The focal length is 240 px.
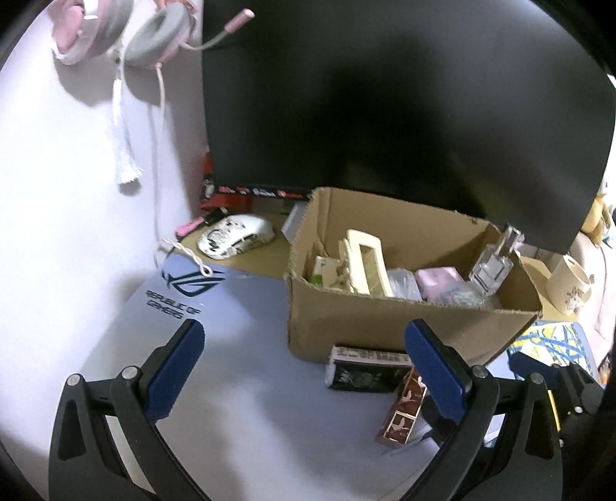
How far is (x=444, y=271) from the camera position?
0.24 m

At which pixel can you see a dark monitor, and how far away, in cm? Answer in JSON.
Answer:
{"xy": [385, 96], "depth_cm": 18.3}

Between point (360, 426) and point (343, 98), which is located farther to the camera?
point (343, 98)

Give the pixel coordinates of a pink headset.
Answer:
(153, 40)

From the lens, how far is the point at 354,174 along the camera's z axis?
246 millimetres

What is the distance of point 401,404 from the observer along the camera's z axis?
0.496 ft

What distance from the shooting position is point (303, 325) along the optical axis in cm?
17.1

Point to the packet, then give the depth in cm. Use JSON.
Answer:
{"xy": [366, 367], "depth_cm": 16.1}

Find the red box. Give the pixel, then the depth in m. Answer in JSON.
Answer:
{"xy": [404, 408], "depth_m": 0.148}

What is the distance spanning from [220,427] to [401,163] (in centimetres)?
30.6

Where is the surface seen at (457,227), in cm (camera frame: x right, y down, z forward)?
(19.0, -3.2, 25.1)

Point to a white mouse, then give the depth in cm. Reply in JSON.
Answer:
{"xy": [235, 233], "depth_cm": 32.1}

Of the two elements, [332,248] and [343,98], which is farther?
[332,248]

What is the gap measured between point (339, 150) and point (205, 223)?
267mm

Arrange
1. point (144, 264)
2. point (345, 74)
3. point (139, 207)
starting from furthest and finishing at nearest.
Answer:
point (144, 264) > point (139, 207) > point (345, 74)

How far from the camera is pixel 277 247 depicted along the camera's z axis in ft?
1.15

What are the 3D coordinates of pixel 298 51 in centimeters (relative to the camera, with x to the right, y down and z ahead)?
(-0.6, -19.0, 16.4)

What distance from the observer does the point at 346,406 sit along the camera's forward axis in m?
0.17

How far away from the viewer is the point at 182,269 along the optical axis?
298mm

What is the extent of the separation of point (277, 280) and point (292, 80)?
22.9 cm

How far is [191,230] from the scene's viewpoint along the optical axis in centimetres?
37.2

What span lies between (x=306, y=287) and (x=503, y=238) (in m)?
0.19
